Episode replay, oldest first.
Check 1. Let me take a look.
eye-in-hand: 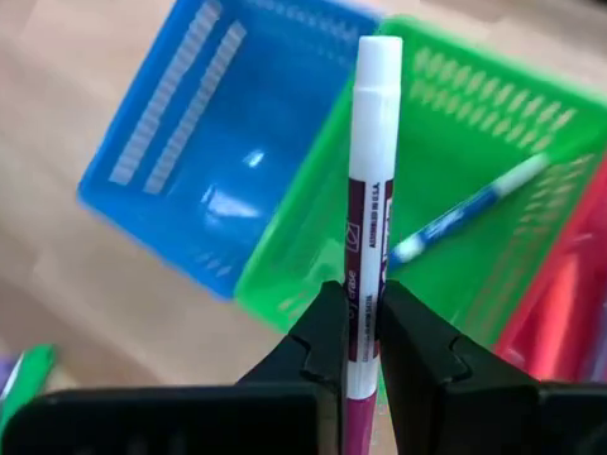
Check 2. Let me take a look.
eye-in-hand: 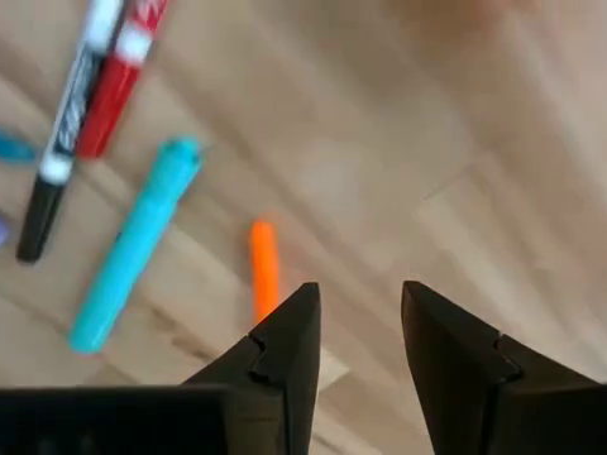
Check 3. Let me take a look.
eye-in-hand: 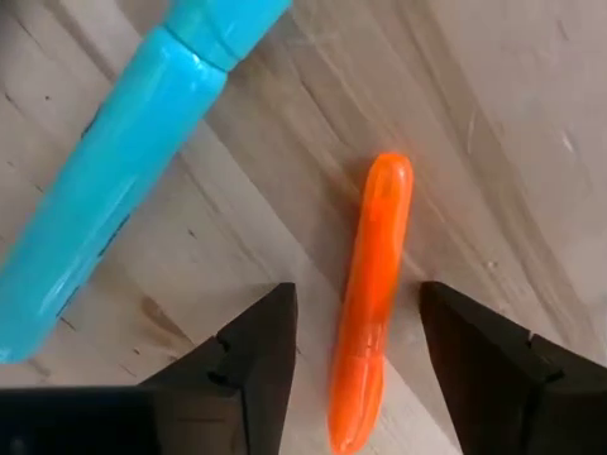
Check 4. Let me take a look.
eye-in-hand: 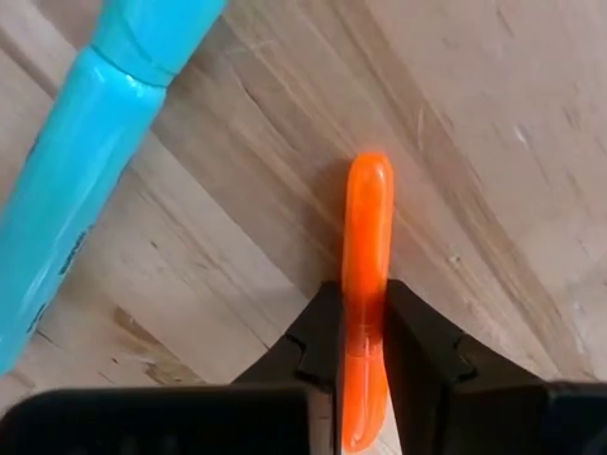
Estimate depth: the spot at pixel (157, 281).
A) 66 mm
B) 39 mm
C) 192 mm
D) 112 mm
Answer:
D
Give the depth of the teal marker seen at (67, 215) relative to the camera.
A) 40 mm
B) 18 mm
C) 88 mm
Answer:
C
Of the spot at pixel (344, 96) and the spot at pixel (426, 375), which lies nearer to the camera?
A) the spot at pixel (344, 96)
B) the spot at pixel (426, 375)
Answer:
B
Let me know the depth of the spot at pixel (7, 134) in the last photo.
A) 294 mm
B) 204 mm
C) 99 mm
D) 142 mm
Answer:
C
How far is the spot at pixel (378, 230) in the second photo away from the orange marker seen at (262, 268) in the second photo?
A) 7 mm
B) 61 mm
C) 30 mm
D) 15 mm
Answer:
B
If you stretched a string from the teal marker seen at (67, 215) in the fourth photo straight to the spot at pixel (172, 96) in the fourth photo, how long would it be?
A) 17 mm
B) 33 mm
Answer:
B
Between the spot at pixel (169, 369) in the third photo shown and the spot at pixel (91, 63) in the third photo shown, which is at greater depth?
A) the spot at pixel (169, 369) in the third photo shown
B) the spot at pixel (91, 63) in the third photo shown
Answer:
B
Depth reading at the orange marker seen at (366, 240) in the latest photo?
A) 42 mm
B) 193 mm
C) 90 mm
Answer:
C
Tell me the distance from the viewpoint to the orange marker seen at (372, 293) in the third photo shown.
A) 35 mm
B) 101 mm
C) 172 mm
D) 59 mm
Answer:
B
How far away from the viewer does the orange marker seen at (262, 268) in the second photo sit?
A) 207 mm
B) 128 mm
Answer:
A
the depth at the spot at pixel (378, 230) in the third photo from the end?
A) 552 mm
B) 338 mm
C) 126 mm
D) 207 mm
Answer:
D
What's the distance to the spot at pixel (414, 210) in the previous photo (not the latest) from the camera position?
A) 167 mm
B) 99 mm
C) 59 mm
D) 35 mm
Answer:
B
